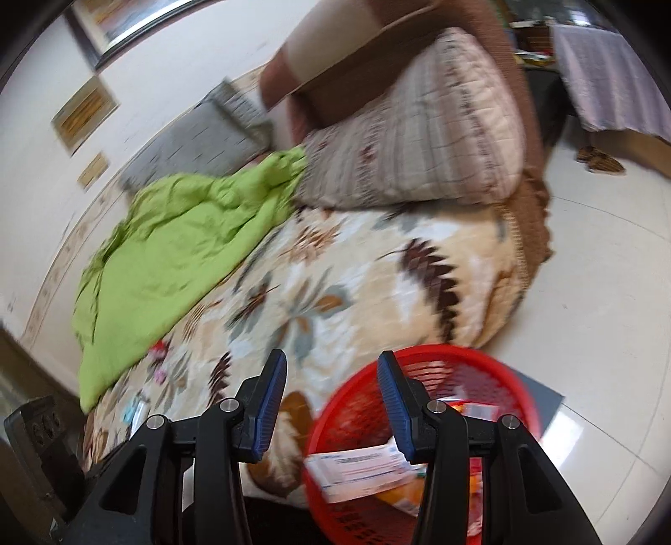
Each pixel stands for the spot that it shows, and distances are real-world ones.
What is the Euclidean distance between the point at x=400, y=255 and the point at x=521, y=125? Approximately 30.6 cm.
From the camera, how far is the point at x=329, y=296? Roughly 37.4 cm.
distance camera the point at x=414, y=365 24.0 cm.
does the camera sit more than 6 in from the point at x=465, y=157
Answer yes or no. Yes
